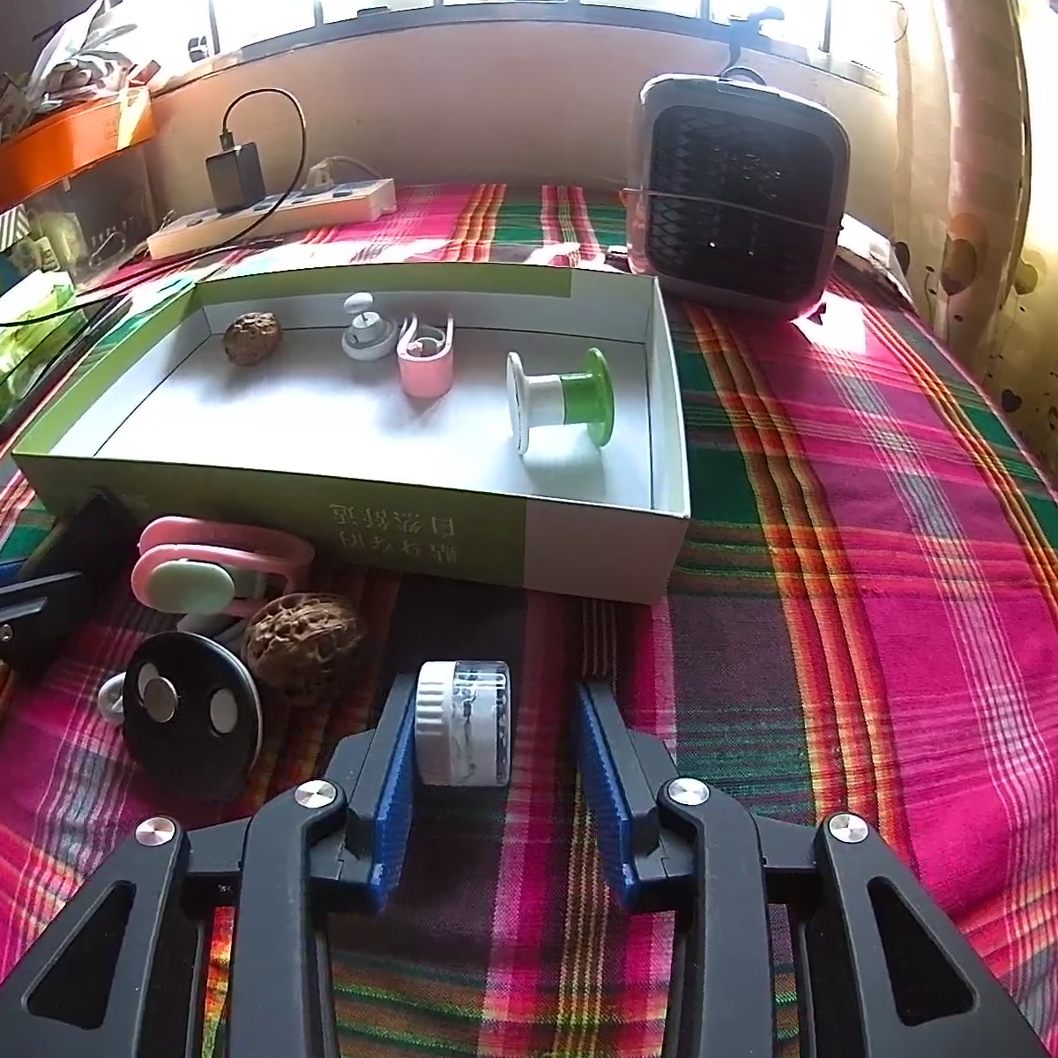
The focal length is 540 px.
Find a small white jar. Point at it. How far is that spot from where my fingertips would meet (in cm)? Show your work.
Where the fingertips would meet: at (499, 702), depth: about 12.9 cm
Small white jar: at (464, 734), depth: about 10.0 cm
Ahead = object depth - fingertip depth = 10.0 - 12.9 = -2.9 cm
Right of the fingertips: about -0.7 cm
Down from the fingertips: about -0.2 cm
Distance = sqrt(ahead^2 + right^2 + down^2) = sqrt((-2.9)^2 + (-0.7)^2 + (-0.2)^2) = 3.0 cm
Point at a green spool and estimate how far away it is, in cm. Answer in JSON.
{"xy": [561, 399], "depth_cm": 17.2}
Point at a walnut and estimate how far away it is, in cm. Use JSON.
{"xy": [305, 637], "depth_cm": 11.3}
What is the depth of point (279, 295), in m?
0.241
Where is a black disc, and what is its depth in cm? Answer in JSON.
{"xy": [195, 721], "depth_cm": 10.8}
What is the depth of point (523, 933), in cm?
9.4
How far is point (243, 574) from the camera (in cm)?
12.4
